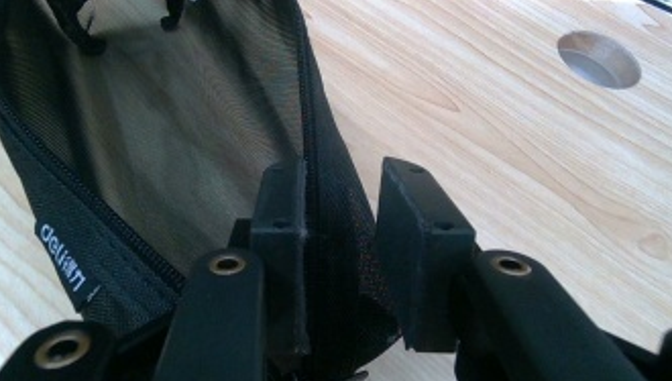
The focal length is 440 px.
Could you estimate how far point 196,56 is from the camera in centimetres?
20.7

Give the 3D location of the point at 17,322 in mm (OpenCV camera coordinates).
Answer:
(-108, 45, 142)

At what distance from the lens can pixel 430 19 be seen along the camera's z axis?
0.267 meters

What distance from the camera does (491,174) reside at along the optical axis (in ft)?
0.700

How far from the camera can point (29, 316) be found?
0.144 meters

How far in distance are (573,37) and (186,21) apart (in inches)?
9.24

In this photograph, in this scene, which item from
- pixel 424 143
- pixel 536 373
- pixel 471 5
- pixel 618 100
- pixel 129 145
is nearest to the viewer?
pixel 536 373

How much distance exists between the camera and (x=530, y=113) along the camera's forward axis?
0.787 ft

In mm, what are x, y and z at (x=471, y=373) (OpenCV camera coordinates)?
(22, 30, 75)

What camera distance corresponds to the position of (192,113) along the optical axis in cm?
19.5

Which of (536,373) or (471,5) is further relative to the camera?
(471,5)

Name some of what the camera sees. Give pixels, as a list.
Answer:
- mesh pencil case [163, 127]

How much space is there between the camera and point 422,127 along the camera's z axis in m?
0.221

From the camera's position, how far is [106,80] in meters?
0.196

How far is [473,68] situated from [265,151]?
13.5cm

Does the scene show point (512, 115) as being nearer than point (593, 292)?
No

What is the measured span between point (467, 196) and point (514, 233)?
0.081ft

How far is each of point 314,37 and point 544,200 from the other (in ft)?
0.468
